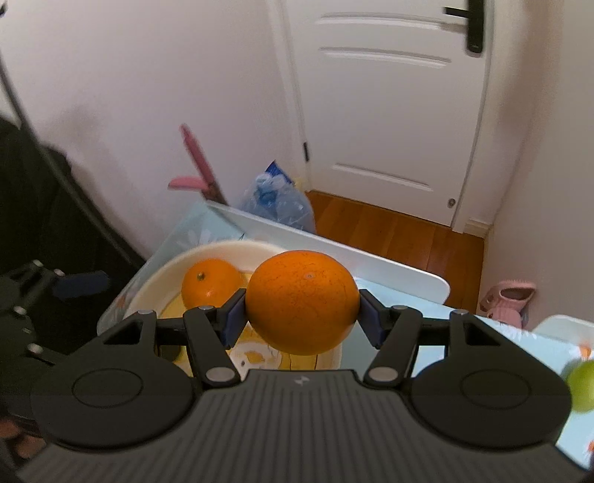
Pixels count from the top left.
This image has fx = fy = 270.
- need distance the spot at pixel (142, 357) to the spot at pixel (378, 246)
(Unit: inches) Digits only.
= 48.5
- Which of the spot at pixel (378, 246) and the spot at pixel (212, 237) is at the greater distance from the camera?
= spot at pixel (378, 246)
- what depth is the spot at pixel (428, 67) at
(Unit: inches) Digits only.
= 30.2
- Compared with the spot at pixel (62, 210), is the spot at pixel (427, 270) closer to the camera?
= No
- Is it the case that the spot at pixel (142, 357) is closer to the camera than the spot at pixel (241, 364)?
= Yes
